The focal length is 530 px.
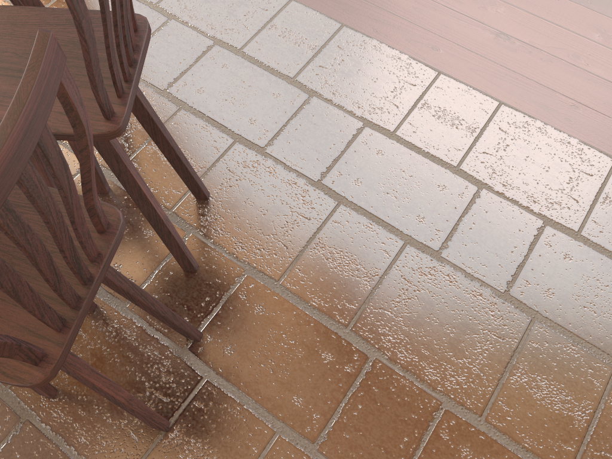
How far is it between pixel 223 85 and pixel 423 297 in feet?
4.14

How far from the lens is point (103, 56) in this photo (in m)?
1.28

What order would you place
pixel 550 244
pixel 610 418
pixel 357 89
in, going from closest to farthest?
1. pixel 610 418
2. pixel 550 244
3. pixel 357 89

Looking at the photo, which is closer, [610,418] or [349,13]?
[610,418]

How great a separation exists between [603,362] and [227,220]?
1422 millimetres

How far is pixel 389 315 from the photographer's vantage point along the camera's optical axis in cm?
187

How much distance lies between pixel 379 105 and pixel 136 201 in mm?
1190

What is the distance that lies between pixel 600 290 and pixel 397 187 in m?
0.83

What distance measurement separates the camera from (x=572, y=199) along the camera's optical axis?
82.3 inches

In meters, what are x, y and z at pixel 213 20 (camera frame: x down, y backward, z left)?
(-1.00, -2.52, 0.44)

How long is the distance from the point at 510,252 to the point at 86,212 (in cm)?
152

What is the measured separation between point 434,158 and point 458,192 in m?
0.18

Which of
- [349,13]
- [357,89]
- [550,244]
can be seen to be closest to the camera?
[550,244]

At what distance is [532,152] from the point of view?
219 cm

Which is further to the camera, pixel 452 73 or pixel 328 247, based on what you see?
pixel 452 73

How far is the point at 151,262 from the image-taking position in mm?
1964

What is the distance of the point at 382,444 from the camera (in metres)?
1.68

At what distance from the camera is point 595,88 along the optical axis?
2342mm

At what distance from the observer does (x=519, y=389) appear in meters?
1.76

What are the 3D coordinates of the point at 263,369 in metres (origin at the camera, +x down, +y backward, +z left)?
(0.47, -1.79, 0.14)

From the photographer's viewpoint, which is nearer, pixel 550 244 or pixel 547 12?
pixel 550 244

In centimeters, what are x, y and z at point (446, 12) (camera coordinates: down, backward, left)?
(-104, -255, -68)

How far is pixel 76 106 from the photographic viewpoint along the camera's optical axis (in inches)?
29.7
